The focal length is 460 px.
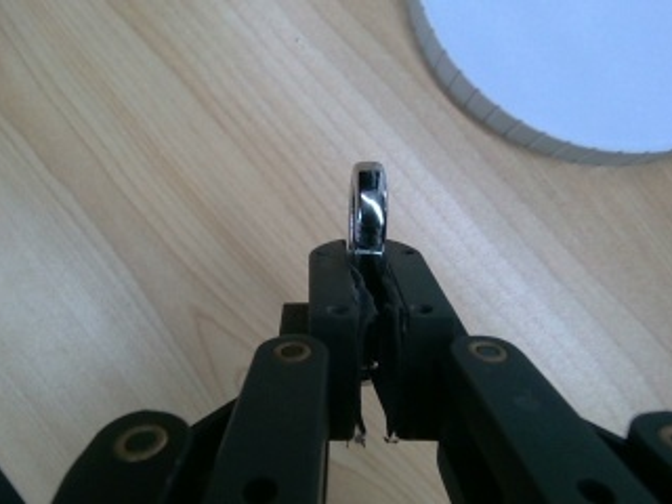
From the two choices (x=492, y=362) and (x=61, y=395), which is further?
(x=61, y=395)

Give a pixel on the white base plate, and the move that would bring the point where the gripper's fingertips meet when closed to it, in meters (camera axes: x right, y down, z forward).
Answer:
[507,124], offset (0.063, -0.057, 0.071)

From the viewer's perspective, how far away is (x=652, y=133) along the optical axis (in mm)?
178

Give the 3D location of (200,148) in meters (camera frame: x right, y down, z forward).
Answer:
(-0.057, -0.044, 0.190)

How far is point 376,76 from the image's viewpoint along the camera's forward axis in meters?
0.19

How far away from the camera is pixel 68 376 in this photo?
18.1cm

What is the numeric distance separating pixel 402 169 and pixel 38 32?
0.17m

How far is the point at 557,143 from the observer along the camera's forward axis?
181mm

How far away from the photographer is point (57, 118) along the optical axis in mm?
190

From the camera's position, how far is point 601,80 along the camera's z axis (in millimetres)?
180

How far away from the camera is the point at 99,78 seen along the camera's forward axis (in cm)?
19.2

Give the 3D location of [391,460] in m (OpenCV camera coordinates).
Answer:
(0.022, 0.083, 0.180)

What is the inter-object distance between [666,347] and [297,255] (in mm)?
153

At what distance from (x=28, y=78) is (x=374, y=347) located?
0.20 metres

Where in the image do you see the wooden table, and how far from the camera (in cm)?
[89,190], 18.8 cm

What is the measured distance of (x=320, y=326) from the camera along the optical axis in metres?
0.08

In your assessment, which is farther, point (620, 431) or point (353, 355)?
point (620, 431)

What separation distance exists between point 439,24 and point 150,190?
0.14 m

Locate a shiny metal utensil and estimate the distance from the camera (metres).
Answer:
[368, 208], 0.100 metres
